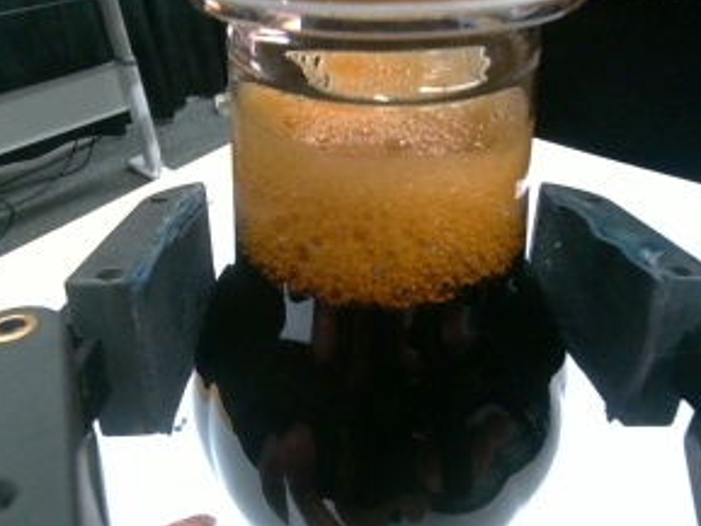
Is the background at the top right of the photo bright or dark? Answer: Dark
depth from camera for the bottle near x=382, y=209
A rough figure will do. Answer: Approximately 8cm
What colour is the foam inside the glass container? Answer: The foam is orange-brown.
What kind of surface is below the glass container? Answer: It is a bright white surface.
Estimate how far from the lens the surface at x=144, y=263 is. A rough figure will do. Answer: Approximately 8cm
